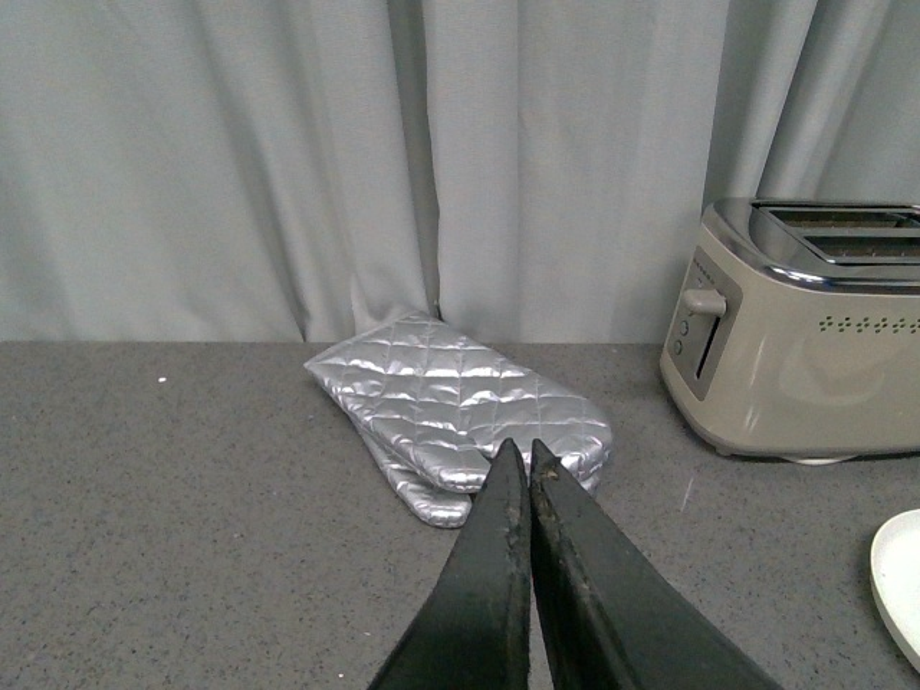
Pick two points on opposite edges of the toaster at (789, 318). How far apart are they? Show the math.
Real size ≈ 23.2 cm
Edges: (789, 201), (789, 459)
Size in pixels = 459 − 201 = 258 px
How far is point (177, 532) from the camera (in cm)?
42.2
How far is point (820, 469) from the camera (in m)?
0.501
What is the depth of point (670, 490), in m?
0.473
